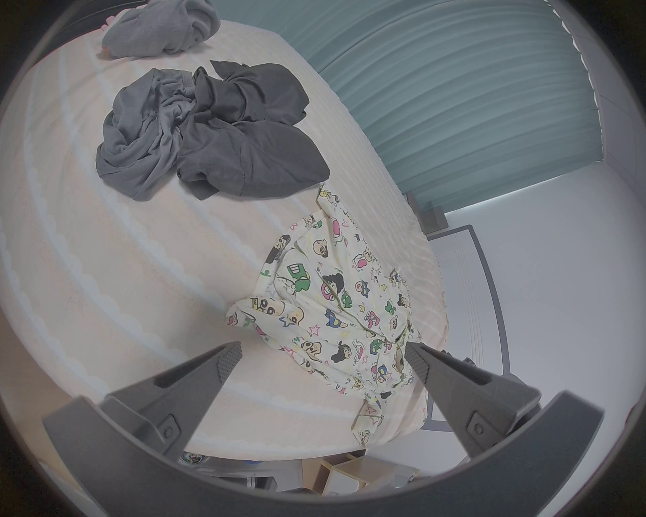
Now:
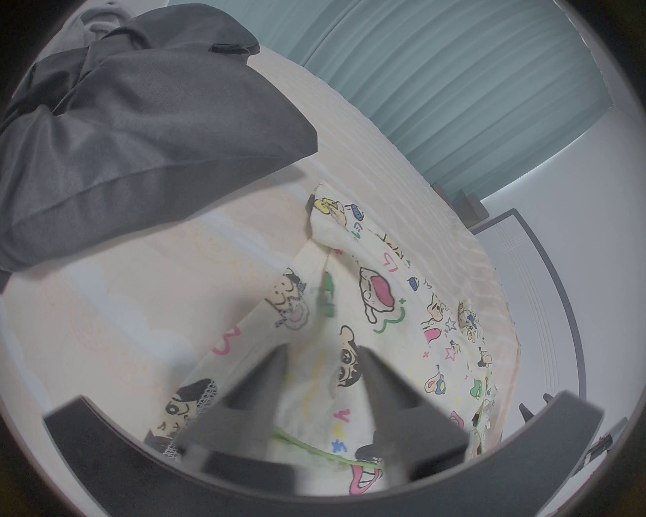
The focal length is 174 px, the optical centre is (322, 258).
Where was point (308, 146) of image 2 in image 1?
[325, 177]
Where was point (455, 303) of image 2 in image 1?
[389, 268]
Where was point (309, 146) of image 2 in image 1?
[325, 177]
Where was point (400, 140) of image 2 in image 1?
[388, 151]
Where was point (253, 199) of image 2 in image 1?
[302, 193]
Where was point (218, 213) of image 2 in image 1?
[293, 196]
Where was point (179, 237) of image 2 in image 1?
[285, 201]
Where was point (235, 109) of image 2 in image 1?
[306, 162]
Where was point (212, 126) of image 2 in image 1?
[300, 168]
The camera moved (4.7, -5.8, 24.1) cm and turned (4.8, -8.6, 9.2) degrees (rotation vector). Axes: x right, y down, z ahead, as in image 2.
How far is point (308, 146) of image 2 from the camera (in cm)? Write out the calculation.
Match in image 1: (325, 177)
Lens distortion: too large to triangulate
Depth ≈ 13.0 cm
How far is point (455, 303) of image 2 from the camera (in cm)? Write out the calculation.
Match in image 1: (389, 268)
Lens distortion: too large to triangulate
Depth ≈ 31.0 cm
